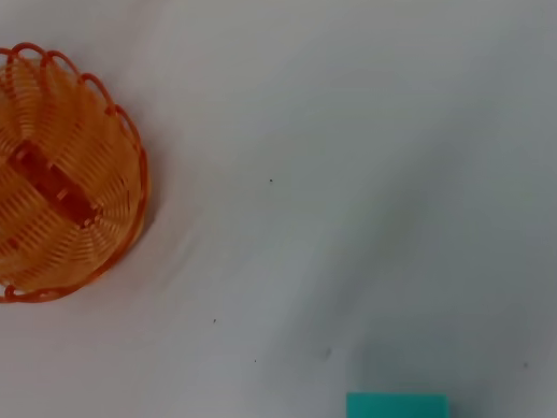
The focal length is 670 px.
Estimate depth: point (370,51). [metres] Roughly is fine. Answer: Maybe 0.36 m.
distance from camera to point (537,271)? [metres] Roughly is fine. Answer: 0.34 m.
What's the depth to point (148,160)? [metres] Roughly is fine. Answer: The camera is 0.37 m from point (148,160).
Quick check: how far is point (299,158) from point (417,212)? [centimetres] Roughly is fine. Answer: The distance is about 7 cm.
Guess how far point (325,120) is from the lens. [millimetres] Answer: Its depth is about 362 mm.
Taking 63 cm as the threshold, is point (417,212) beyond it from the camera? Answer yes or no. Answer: No
